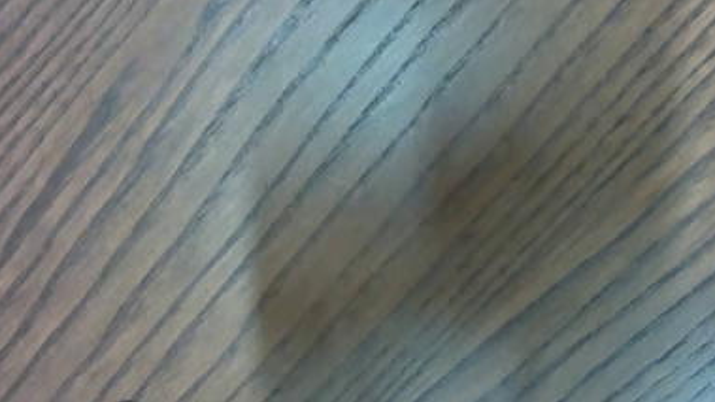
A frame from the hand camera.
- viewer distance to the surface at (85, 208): 7 in.
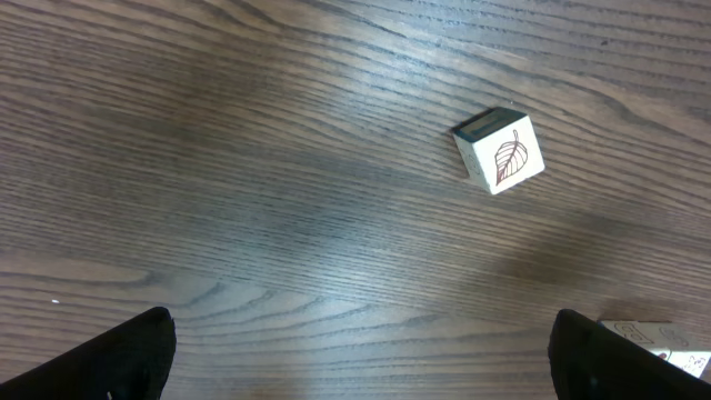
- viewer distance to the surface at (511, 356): 10 in.
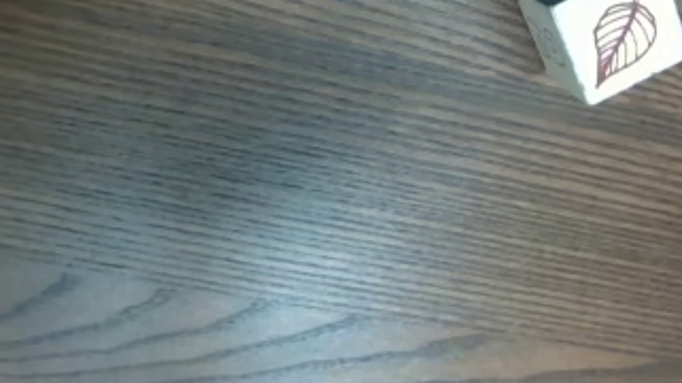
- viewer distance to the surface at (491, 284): 10 in.
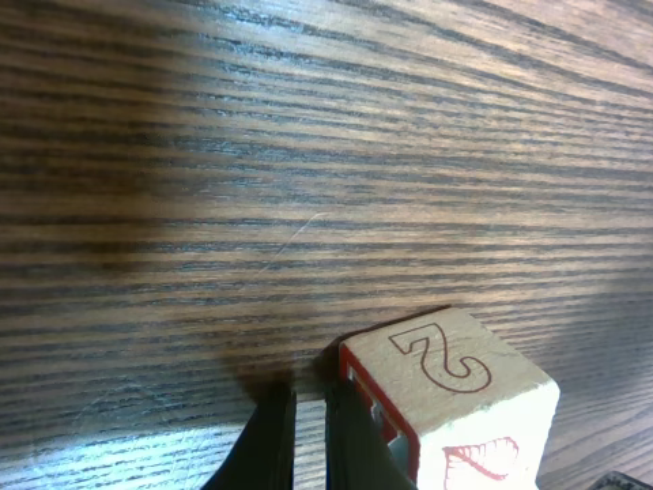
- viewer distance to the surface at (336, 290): 4 in.
